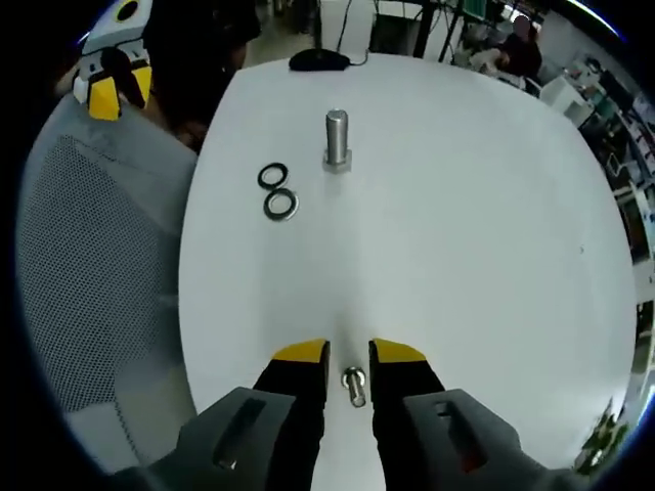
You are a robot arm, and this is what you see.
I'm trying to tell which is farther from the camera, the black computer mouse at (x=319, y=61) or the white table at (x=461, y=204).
The black computer mouse.

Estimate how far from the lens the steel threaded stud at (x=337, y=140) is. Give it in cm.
18.4 cm.

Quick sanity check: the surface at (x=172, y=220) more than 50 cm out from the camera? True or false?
False.

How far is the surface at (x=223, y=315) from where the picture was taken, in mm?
176 mm.

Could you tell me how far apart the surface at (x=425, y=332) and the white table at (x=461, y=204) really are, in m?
0.146 m.

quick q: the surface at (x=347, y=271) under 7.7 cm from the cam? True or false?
False.

